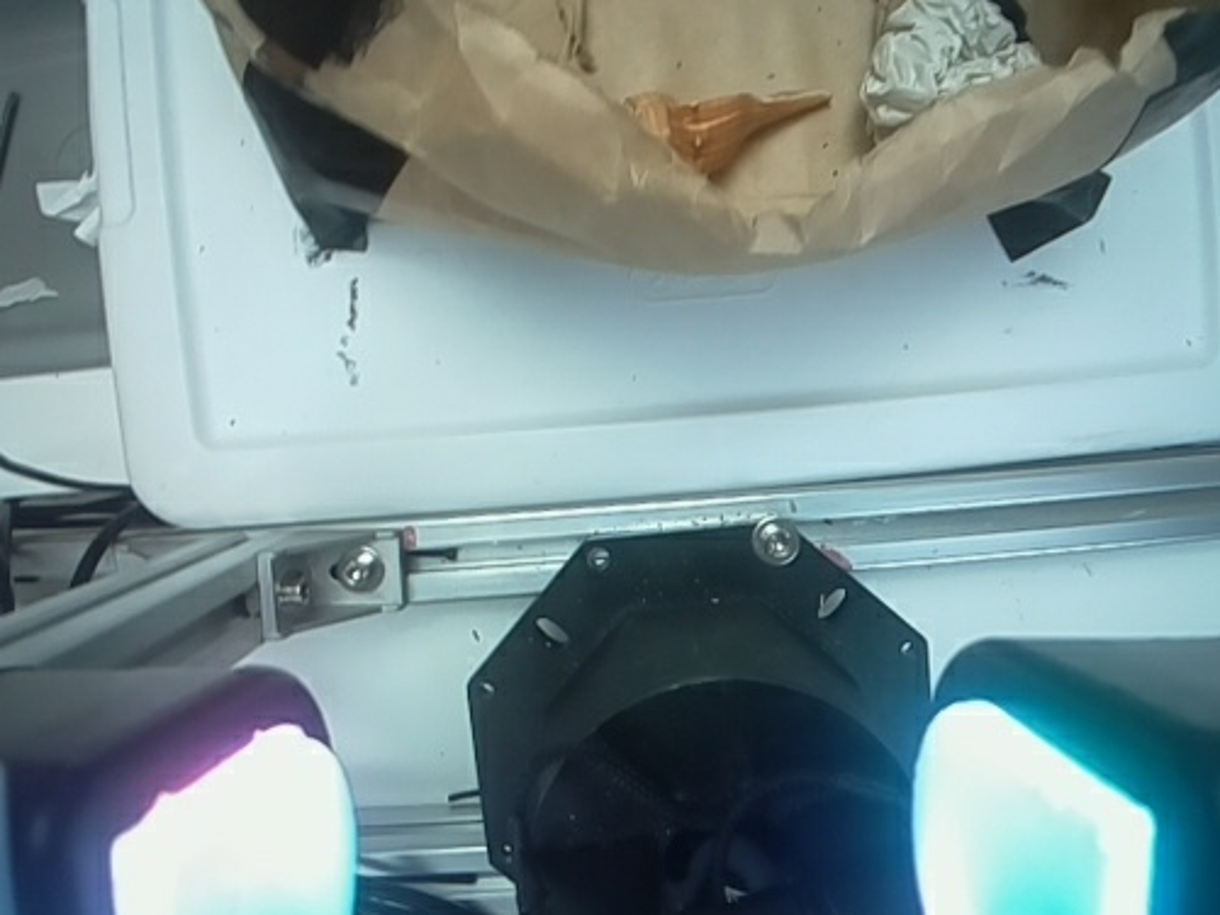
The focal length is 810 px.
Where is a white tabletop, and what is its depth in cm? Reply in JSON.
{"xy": [692, 361], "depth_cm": 28.4}
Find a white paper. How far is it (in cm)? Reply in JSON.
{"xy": [943, 49], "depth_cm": 23.5}
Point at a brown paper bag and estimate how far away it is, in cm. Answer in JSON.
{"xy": [592, 183], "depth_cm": 15.9}
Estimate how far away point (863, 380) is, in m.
0.281
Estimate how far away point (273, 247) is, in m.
0.291
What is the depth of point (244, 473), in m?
0.294
